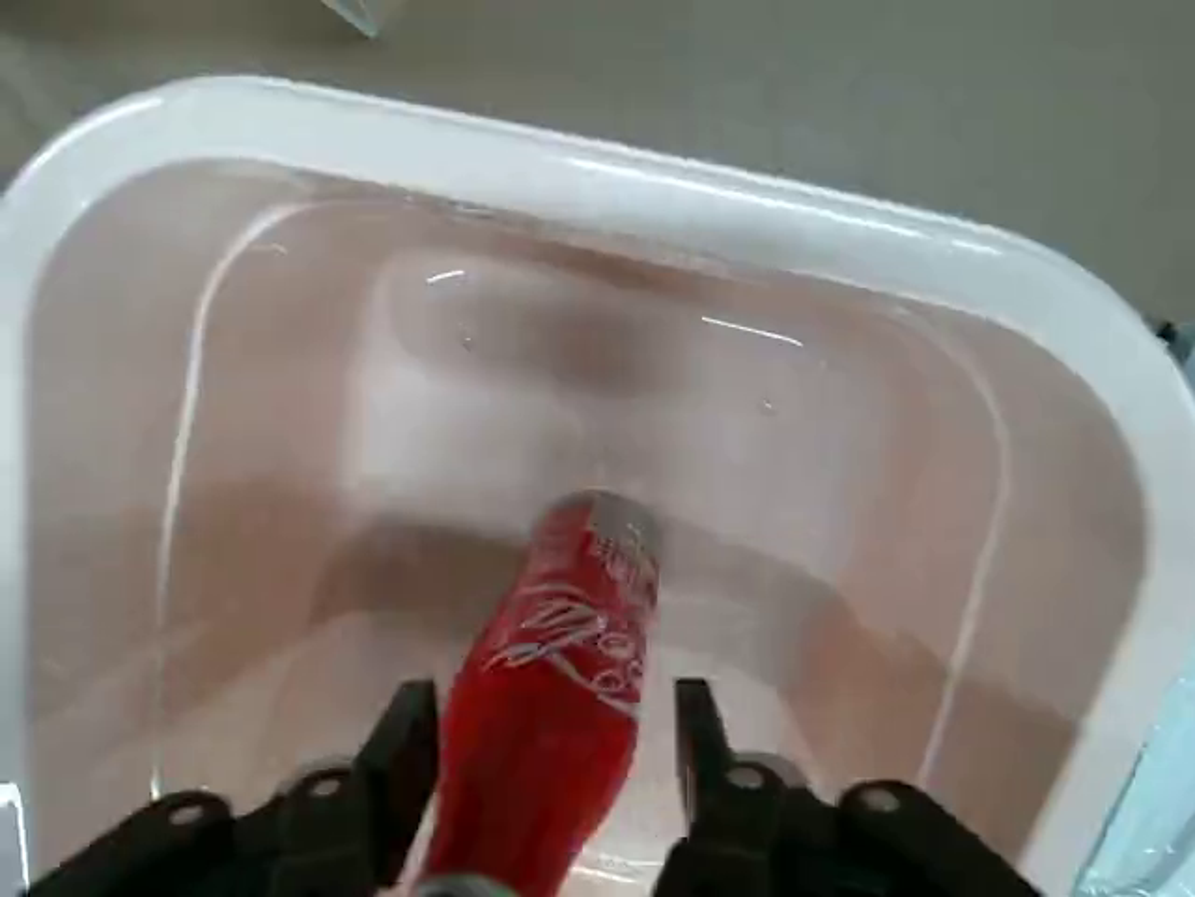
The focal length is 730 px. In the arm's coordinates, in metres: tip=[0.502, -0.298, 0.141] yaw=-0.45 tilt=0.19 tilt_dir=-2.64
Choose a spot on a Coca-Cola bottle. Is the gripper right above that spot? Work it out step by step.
Coca-Cola bottle: at (551, 694)
Going straight down, the gripper lands at: (574, 652)
Offset right in the image ≈ -0.003 m
Offset up in the image ≈ -0.003 m
Image right, in the arm's axes = (cos(yaw), sin(yaw)) = (cos(-0.45), sin(-0.45)) = (0.900, -0.435)
Image up, in the arm's axes = (-sin(yaw), cos(yaw)) = (0.435, 0.900)
Move = offset right * image right + offset up * image up = -0.003 * (0.900, -0.435) + (-0.003) * (0.435, 0.900) = (-0.004, -0.001) m
Goal = tip + move = (0.502, -0.298) + (-0.004, -0.001) = (0.498, -0.299) m
Length of the move = sqrt((-0.004)^2 + (-0.001)^2) = 0.004 m
Lined up (within 0.02 m)? 0.004 < 0.02, so yes
